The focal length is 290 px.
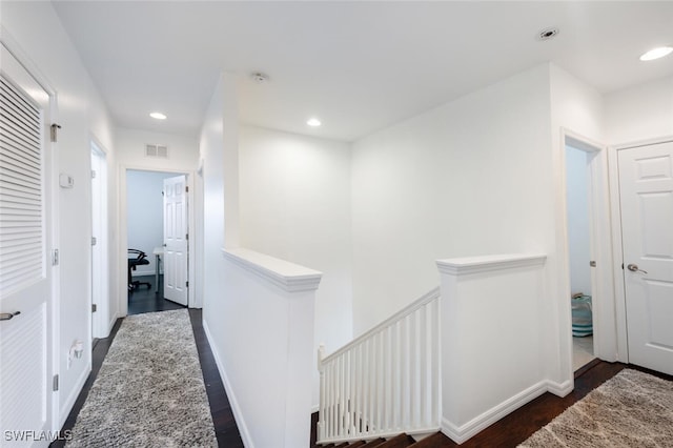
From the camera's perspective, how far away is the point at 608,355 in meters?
2.81

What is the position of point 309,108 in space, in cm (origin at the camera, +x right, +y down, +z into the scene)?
(-30, -129, 329)

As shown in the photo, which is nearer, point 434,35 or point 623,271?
point 434,35

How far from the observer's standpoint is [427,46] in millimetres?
2113

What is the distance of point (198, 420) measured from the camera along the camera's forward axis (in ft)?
6.59

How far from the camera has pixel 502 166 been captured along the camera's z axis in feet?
8.57

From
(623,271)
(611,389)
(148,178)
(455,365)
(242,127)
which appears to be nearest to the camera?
(455,365)

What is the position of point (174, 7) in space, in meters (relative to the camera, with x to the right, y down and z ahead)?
(-0.96, -1.27, 1.74)

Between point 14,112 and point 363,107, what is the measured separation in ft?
8.90

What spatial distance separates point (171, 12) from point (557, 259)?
313 cm

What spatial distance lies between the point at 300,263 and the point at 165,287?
2.62 meters

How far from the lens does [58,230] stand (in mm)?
1863

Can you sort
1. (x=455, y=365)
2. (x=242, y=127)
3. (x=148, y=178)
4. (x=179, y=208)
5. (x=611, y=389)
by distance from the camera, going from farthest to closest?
(x=148, y=178), (x=179, y=208), (x=242, y=127), (x=611, y=389), (x=455, y=365)

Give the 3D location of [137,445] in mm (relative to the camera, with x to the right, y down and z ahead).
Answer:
(-1190, 1322, 1759)

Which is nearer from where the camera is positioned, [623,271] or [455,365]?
[455,365]

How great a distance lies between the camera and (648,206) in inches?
103

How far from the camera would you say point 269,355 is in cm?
143

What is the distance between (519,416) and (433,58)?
2655 mm

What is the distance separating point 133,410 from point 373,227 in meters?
3.17

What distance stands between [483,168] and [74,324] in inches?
142

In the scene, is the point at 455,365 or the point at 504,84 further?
the point at 504,84

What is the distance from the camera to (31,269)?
1543 millimetres

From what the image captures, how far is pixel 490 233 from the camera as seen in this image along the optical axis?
2.70 metres
